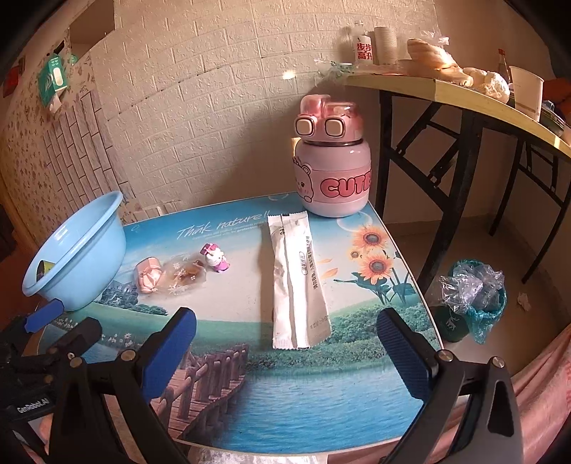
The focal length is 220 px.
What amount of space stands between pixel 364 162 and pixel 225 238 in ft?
0.69

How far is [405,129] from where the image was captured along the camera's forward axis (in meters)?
0.58

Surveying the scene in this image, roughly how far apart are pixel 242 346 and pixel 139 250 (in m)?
0.26

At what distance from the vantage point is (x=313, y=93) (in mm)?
601

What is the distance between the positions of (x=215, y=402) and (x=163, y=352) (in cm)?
10.1

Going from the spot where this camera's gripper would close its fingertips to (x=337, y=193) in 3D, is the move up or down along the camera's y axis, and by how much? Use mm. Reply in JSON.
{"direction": "up", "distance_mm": 101}

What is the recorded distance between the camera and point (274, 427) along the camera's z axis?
11.6 centimetres

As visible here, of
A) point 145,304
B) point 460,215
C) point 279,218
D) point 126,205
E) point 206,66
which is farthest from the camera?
point 126,205

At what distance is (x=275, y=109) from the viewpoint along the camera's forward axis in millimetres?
641

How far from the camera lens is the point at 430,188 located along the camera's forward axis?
412mm

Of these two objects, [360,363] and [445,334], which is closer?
[360,363]

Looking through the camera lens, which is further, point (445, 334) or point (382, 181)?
point (382, 181)

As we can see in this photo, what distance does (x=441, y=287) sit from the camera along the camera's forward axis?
1.576 feet

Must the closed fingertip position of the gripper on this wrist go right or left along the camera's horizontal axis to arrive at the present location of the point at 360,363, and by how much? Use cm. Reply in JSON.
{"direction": "right", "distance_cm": 5.7}

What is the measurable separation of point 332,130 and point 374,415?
0.27m

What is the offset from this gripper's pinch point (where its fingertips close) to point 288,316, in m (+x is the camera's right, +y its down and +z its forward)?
(0.001, 0.025, 0.051)

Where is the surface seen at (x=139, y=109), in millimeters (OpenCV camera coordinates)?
(-565, -521, 576)

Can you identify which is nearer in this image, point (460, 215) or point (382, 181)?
point (460, 215)

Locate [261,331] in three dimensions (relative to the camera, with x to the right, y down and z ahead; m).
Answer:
(-0.022, 0.076, 0.183)

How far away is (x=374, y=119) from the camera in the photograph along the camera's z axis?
2.135 feet

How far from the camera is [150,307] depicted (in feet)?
0.70

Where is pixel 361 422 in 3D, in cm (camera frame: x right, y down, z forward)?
(5.3, 12.4, 10.9)

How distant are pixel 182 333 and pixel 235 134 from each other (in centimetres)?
75.9

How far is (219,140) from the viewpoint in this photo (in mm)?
706

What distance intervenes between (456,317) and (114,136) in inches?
55.33

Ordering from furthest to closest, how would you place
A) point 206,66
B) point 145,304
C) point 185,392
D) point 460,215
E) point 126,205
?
point 126,205 > point 206,66 > point 460,215 > point 145,304 > point 185,392

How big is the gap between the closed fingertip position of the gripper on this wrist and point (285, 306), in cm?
6.0
